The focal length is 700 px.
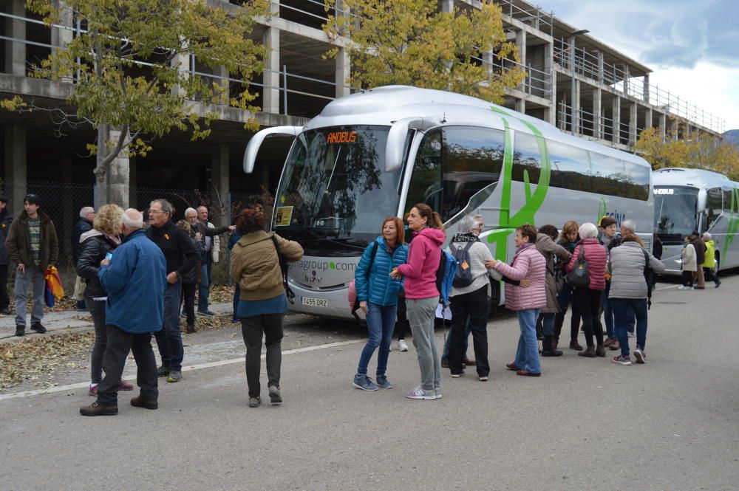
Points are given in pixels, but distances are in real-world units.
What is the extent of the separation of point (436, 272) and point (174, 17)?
7.26 m

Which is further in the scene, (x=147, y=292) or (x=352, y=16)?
(x=352, y=16)

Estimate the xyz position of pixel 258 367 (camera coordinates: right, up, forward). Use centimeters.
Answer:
(-99, -108, 625)

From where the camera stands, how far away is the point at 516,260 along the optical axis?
775cm

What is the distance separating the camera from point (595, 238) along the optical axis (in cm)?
891

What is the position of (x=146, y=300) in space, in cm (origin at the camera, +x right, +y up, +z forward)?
(-189, -47, 597)

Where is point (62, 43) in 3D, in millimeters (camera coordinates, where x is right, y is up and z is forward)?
(-7185, 4738, 16469)

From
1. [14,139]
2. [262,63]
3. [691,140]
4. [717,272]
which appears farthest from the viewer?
[691,140]

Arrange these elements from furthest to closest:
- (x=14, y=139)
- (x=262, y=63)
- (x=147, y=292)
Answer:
(x=14, y=139)
(x=262, y=63)
(x=147, y=292)

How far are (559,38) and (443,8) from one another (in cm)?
1556

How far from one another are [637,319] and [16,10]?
1829cm

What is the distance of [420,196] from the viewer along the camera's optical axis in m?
10.1

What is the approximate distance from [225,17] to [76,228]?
14.4 ft

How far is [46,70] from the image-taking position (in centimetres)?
1152

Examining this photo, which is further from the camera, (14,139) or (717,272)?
(717,272)

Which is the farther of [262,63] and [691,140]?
[691,140]

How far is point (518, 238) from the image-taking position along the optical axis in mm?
7938

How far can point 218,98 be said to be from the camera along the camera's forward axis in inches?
496

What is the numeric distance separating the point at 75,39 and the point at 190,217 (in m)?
3.34

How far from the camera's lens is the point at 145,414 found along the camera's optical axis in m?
5.96

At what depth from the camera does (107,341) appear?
6055 mm

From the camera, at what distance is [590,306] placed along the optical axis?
8898 millimetres

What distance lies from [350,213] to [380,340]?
353cm
